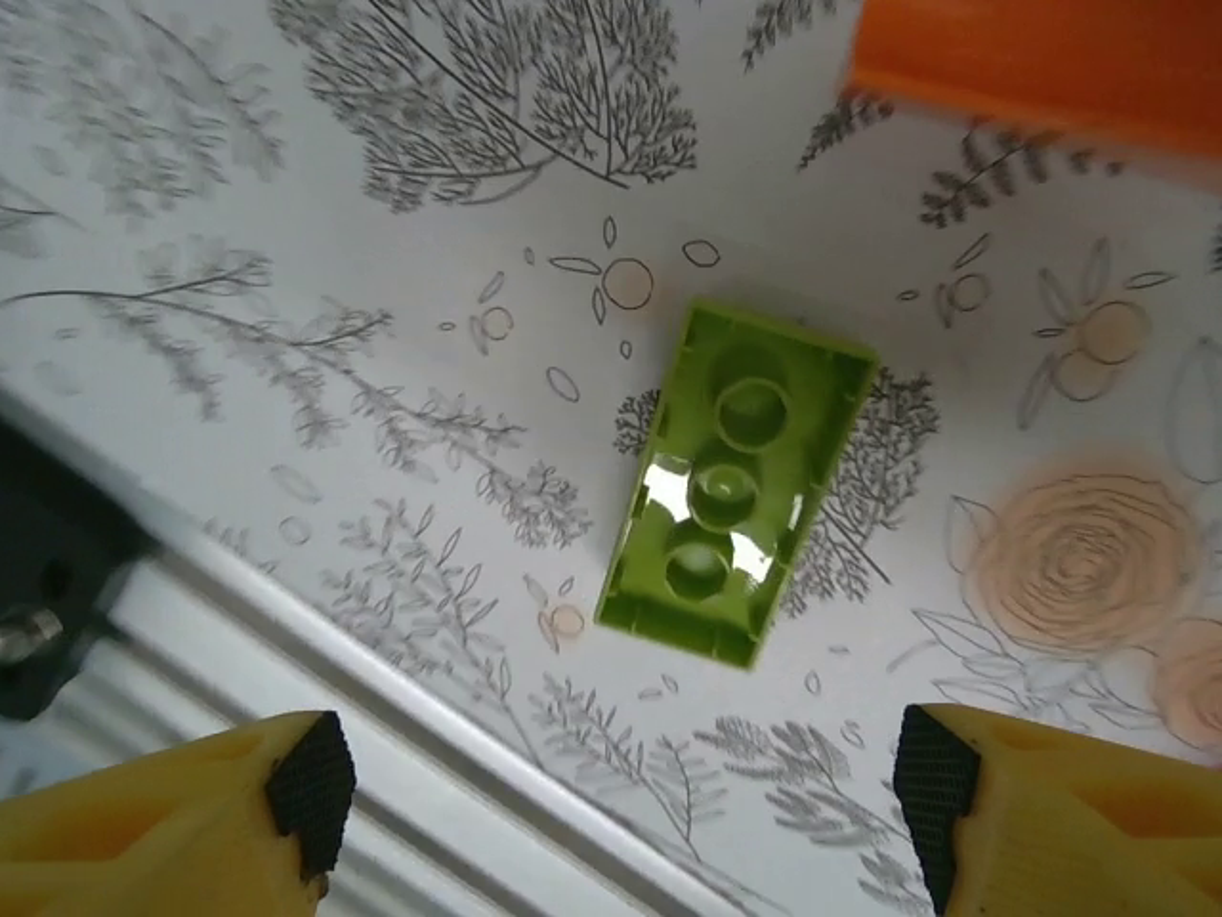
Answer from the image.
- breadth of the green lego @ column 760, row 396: 32mm
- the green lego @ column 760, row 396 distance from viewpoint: 126mm
